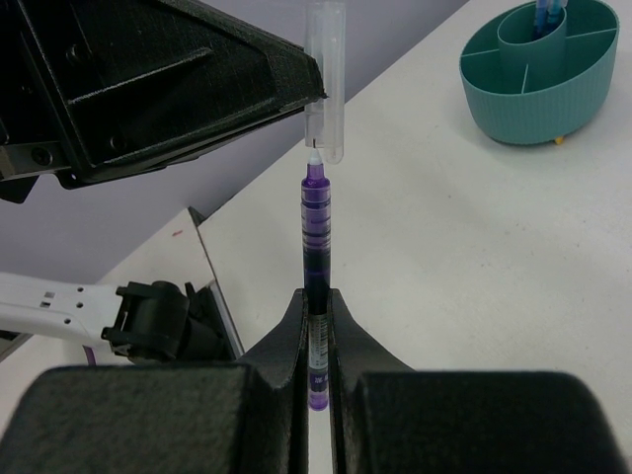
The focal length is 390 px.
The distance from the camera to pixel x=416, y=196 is 497 mm.
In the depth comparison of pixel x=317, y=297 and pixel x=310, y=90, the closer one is pixel x=310, y=90.
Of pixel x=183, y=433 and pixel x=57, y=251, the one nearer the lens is pixel x=183, y=433.
